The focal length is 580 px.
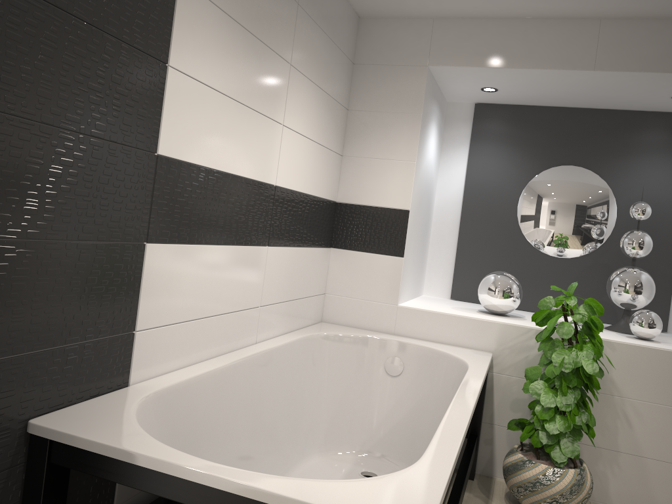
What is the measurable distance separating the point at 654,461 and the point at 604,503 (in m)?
0.34

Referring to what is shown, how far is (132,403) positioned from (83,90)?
2.86 ft

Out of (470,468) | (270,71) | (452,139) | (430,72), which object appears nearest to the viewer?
(270,71)

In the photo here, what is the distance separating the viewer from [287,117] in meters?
2.70

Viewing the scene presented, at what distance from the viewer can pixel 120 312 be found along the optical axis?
174 centimetres

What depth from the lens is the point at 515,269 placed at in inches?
156

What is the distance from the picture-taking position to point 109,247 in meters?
1.66

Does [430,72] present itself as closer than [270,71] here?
No

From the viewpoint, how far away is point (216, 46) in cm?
206

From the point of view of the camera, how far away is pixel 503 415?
3.18 m

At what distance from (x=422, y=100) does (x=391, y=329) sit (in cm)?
134

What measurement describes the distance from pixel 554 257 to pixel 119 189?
3057 millimetres

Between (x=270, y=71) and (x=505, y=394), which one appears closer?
(x=270, y=71)

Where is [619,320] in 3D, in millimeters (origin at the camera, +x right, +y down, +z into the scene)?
(1692, 524, 3475)

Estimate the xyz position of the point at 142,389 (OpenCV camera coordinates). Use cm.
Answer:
(-60, 48, 180)

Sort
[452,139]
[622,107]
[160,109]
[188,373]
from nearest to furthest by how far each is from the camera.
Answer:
[160,109] → [188,373] → [622,107] → [452,139]

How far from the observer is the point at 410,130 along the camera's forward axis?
339cm

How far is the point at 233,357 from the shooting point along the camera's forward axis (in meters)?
2.34

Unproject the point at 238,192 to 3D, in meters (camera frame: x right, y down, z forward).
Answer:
(-0.39, -0.16, 2.34)

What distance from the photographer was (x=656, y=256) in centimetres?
370

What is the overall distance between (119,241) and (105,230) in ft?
0.23

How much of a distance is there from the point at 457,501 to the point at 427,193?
205 cm

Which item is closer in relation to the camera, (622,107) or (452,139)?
(622,107)
